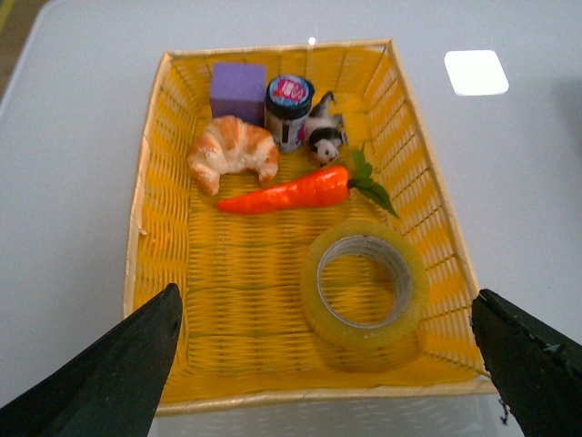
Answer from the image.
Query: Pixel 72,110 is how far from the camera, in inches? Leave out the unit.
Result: 18.8
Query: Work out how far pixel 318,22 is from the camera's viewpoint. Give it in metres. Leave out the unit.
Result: 0.557
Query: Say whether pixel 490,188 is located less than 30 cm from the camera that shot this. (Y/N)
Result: N
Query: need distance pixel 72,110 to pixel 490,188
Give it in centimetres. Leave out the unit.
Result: 53.5
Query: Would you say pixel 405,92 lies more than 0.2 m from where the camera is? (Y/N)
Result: Y
